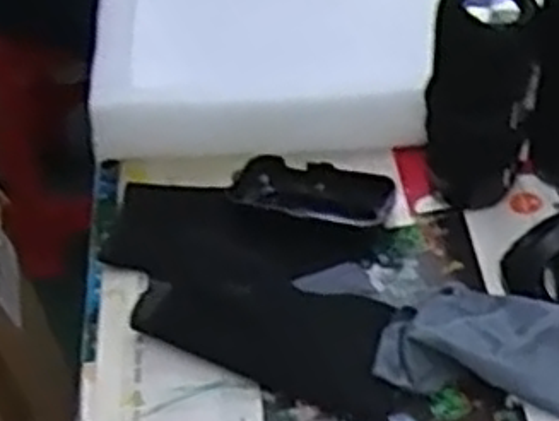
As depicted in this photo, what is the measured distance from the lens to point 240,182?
28.72 inches

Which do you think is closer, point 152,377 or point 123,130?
point 152,377

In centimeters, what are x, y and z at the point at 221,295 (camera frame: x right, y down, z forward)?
(-3.7, 5.4, 67.9)

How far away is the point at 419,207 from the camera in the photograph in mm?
716

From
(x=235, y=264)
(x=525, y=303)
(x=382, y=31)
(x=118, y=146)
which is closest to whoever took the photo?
(x=525, y=303)

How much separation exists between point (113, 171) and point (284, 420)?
26.1 cm

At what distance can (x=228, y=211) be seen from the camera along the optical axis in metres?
0.725

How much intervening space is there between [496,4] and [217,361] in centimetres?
26.9

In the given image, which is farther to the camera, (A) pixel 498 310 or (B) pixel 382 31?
(B) pixel 382 31

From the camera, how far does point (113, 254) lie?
0.727 metres

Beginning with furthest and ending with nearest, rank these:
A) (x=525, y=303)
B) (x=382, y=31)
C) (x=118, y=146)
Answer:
(x=382, y=31) > (x=118, y=146) > (x=525, y=303)

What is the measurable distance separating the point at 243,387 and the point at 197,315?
2.83 inches

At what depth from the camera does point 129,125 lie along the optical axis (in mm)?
750

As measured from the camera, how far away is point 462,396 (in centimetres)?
58.6

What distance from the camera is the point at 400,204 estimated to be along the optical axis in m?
0.697

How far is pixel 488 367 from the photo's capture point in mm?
560

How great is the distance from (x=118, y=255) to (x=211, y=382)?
5.50 inches

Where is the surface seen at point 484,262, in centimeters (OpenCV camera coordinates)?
(13.1, 3.3, 66.7)

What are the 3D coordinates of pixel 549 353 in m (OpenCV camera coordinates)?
(0.148, 0.078, 0.567)

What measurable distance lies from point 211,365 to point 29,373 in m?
0.257

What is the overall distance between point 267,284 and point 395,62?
0.464 m

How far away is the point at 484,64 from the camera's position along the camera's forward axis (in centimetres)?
65.2

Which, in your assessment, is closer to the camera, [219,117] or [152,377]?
[152,377]
